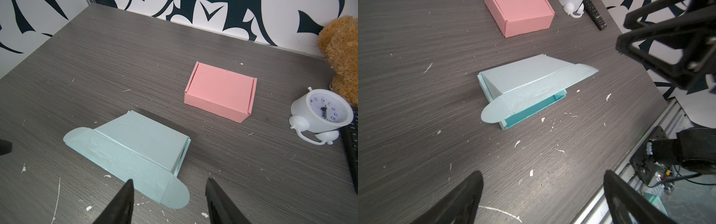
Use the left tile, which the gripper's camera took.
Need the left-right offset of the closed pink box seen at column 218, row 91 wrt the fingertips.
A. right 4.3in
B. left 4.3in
A. right 4.3in
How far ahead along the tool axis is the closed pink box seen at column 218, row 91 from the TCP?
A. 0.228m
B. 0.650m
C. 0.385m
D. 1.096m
A. 0.228m
